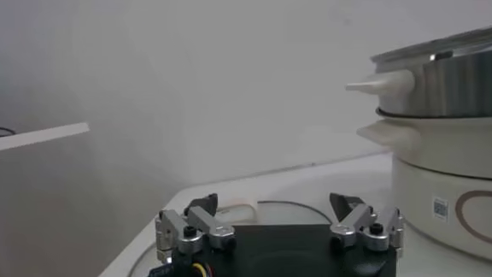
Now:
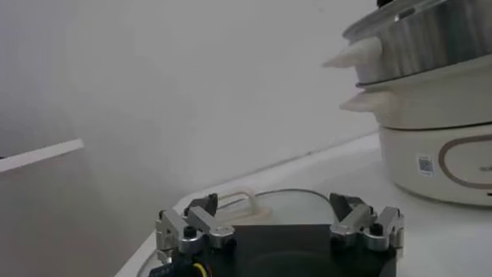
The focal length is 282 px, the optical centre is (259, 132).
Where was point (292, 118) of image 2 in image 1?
[301, 128]
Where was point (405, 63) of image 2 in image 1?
[434, 104]
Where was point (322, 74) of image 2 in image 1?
[337, 88]
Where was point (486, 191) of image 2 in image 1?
out of view
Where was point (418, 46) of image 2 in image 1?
[452, 90]
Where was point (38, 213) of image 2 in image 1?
[34, 189]
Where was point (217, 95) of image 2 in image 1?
[228, 95]
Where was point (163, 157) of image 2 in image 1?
[166, 150]
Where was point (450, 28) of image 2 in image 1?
[491, 79]
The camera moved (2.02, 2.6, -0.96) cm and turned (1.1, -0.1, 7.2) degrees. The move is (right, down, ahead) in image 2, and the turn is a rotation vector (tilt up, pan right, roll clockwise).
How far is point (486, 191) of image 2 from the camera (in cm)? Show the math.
In image 1: out of view, so can't triangulate
Estimated depth ≈ 25.4 cm
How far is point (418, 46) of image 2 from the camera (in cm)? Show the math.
In image 1: (452, 90)
Lens distortion: small
With the camera's turn undone = (452, 90) rotated by (-1.1, 0.1, -7.2) degrees = (446, 72)
Shift in x = 446 − 418 = 28 px
Pixels from centre = 446 − 259 = 187 px
Depth = (focal length × move right − pixels from centre × move ahead) ÷ shift = (282 × 2.02 − 187 × (-0.96)) ÷ 28 = (569.64 − (-179.52)) ÷ 28 = 749.16 ÷ 28 = 26.8 cm
